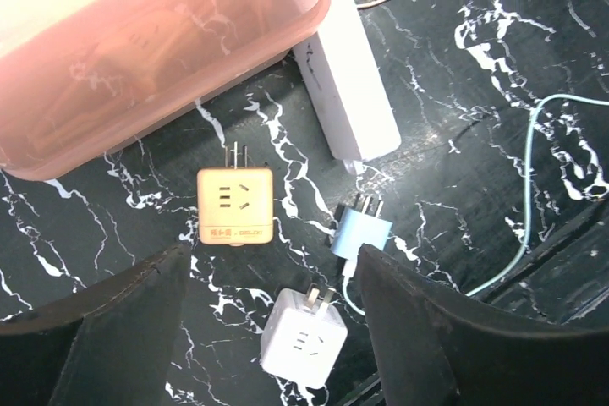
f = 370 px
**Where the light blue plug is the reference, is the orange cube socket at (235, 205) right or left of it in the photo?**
Left.

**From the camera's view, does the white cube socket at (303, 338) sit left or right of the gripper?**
Right.

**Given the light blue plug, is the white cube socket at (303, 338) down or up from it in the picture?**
Down.

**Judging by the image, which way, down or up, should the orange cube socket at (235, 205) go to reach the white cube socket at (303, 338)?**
Down.

